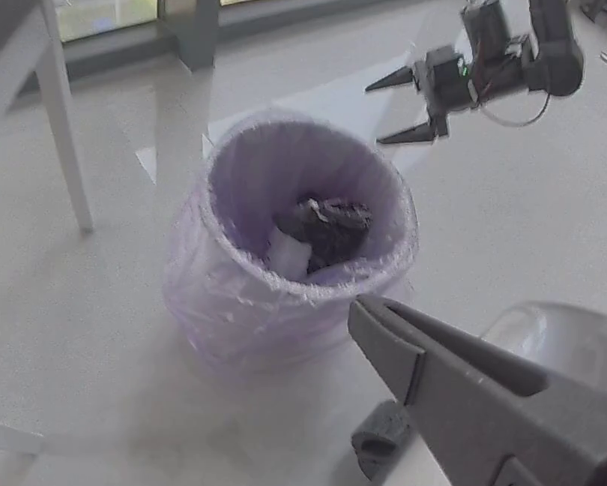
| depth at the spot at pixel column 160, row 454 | 17.5 inches |
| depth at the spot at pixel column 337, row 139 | 18.7 inches |
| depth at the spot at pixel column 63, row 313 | 18.8 inches |
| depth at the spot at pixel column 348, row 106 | 34.4 inches |
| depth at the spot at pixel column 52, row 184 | 22.2 inches |
